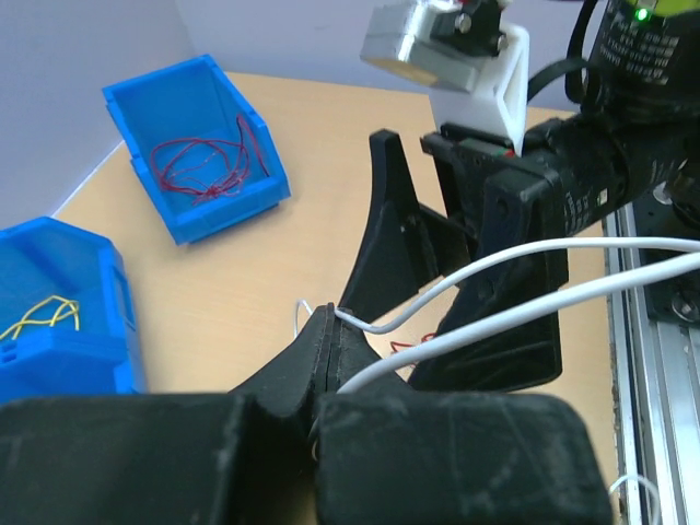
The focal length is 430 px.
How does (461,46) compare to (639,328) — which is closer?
(461,46)

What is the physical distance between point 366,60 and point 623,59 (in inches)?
4.15

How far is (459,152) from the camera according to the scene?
18.7 centimetres

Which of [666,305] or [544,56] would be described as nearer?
[666,305]

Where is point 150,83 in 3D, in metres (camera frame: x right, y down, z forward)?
(-0.276, -0.252, 0.577)

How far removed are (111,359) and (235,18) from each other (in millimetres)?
618

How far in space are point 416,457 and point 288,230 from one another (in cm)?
52.4

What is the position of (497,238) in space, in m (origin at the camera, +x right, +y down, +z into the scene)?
(0.054, -0.011, 0.161)

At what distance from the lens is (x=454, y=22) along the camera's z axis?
0.501 feet

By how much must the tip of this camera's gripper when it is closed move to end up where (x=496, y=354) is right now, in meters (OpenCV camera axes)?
(0.069, 0.022, 0.040)

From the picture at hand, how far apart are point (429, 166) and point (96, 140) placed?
0.494m

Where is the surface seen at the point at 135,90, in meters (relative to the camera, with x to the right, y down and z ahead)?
(-0.294, -0.241, 0.572)

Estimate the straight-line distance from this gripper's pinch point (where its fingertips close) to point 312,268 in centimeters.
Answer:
36.0

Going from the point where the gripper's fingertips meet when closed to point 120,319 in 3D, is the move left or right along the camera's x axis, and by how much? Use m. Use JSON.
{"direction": "left", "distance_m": 0.220}

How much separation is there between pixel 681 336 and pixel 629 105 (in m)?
0.356

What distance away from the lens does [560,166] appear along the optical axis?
0.196 meters

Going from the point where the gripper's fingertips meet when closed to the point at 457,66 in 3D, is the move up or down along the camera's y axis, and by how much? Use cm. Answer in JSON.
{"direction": "up", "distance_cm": 9.7}

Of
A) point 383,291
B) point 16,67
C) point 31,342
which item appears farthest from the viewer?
point 16,67

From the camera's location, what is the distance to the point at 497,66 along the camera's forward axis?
0.555 feet

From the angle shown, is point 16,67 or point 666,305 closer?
point 666,305

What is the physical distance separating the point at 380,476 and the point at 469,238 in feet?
0.663

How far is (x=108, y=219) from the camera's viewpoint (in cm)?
57.2

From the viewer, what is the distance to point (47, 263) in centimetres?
44.9

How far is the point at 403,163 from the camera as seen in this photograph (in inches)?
9.20

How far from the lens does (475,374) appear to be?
0.629 ft

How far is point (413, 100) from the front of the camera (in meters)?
0.699

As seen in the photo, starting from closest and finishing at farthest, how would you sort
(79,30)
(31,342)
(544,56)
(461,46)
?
(461,46)
(31,342)
(79,30)
(544,56)
